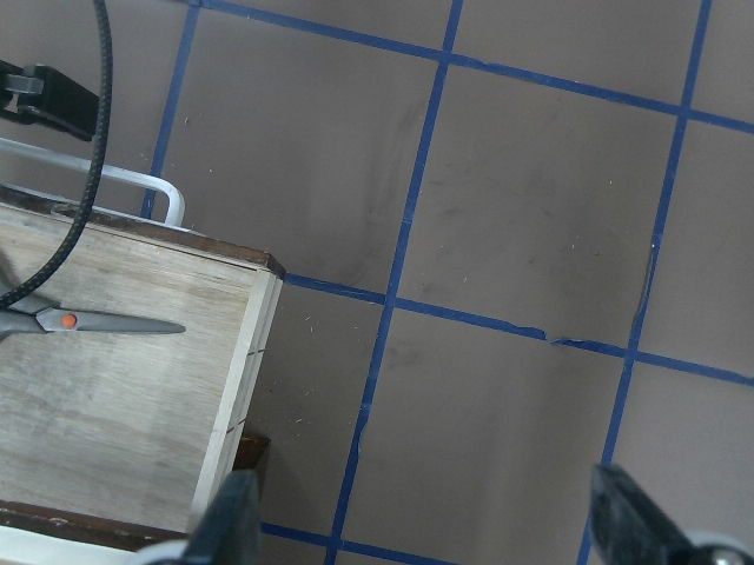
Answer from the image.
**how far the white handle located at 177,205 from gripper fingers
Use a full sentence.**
The straight-line distance between the gripper tips and the white handle located at 177,205 is 288 mm.

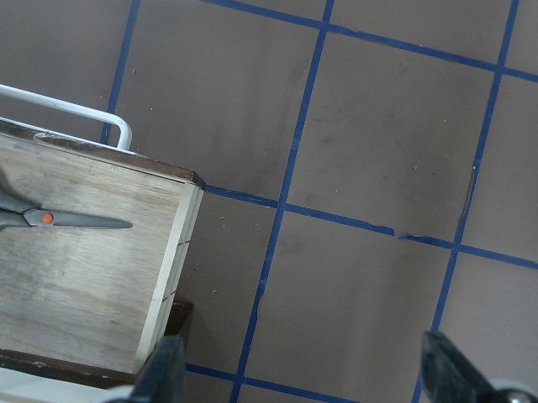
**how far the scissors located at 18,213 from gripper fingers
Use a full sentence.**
The straight-line distance between the gripper tips and the scissors located at 18,213 is 348 mm.

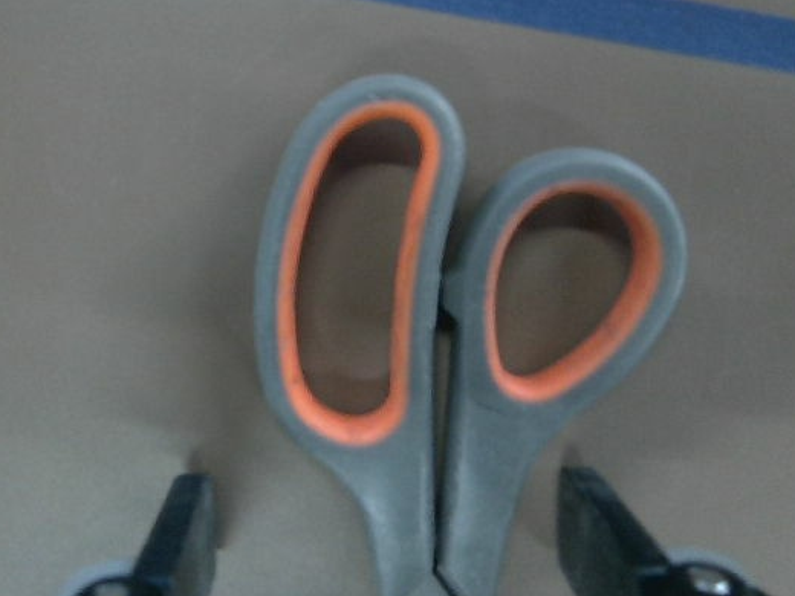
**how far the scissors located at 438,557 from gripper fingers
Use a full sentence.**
The straight-line distance between the gripper tips and the scissors located at 438,557 is 21 mm.

